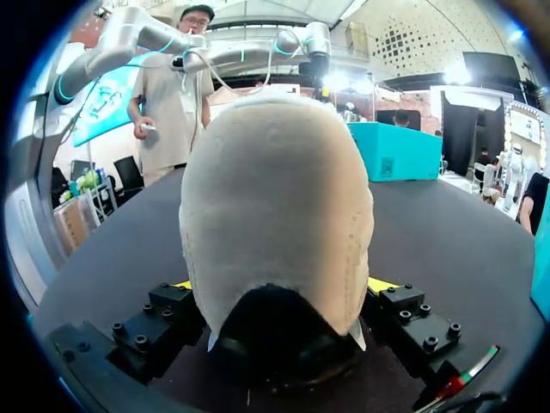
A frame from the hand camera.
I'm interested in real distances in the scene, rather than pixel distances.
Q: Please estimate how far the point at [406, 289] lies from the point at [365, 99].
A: ~5906mm
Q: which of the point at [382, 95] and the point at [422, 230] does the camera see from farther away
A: The point at [382, 95]
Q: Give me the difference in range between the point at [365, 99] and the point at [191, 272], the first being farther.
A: ~4256mm
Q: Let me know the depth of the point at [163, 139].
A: ~663mm
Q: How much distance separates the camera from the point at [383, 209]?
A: ~257mm
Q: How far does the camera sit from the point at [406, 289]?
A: ~68mm
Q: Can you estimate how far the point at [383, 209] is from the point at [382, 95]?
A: ~6009mm
